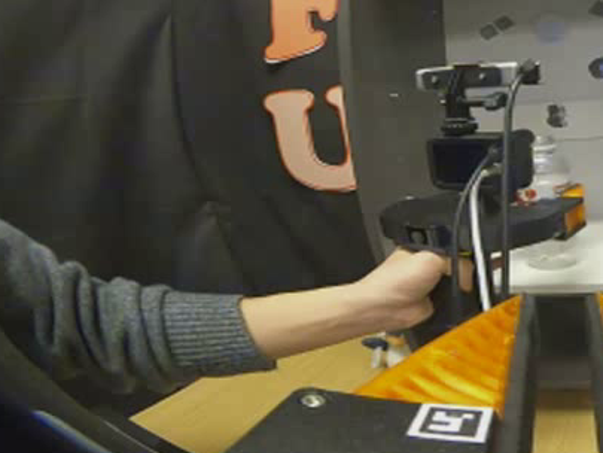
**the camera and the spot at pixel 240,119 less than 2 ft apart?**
Nope

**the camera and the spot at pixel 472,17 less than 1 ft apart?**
Nope

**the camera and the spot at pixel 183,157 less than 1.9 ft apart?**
Nope

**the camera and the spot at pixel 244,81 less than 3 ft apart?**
Nope

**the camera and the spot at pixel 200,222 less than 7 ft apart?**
Yep

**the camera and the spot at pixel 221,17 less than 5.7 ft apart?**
Yep

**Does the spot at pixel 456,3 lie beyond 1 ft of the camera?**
Yep

